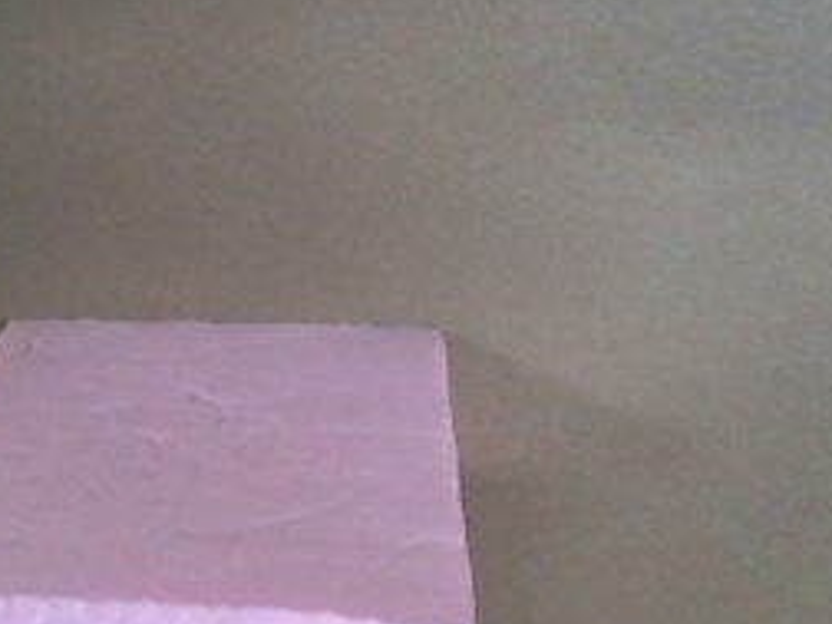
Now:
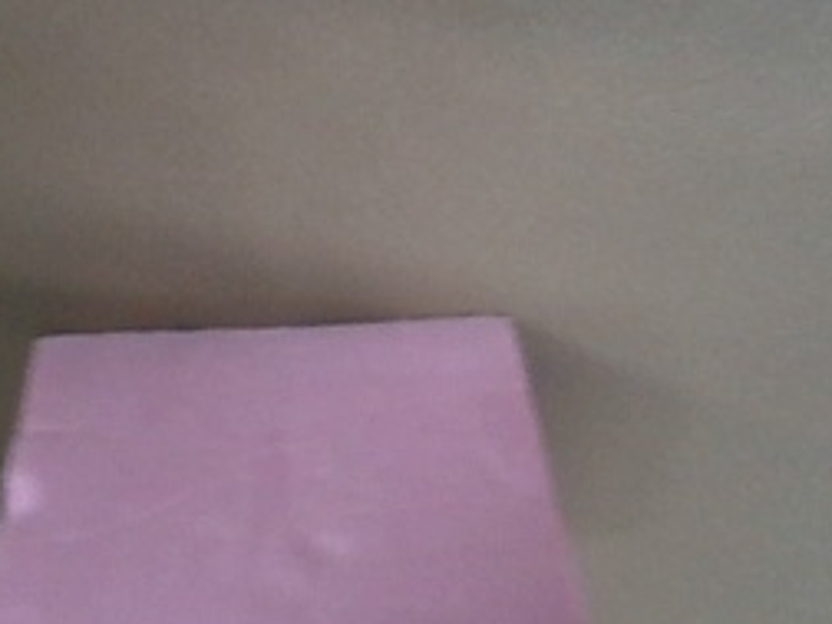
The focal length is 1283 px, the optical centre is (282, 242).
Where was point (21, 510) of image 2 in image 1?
moved
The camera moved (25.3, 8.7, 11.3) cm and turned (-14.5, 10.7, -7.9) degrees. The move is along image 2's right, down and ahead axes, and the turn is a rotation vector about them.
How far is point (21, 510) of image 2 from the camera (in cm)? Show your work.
In image 1: it moved, so can't triangulate
Depth ≈ 13.2 cm
